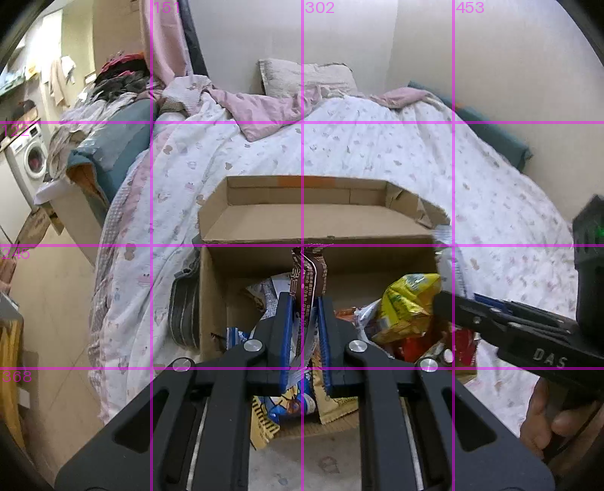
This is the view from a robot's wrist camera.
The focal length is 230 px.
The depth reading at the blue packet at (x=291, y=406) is 6.1 inches.
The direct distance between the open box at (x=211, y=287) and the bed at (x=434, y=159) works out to 30.6 inches.
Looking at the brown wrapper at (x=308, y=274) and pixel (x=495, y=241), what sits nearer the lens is the brown wrapper at (x=308, y=274).
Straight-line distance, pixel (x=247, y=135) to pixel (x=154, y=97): 14.4 inches.
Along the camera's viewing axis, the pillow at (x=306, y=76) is 45.8 inches out.
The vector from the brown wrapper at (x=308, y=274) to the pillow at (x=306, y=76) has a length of 57.9 inches.
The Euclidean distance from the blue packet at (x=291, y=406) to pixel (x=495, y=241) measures 21.8 inches.
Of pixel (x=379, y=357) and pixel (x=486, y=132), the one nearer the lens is pixel (x=379, y=357).
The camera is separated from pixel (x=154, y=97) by 21.0 inches.
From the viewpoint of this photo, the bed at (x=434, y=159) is 26.3 inches away.
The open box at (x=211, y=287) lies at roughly 8.6 inches from the camera.
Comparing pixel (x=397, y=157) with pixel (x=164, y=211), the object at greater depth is pixel (x=397, y=157).
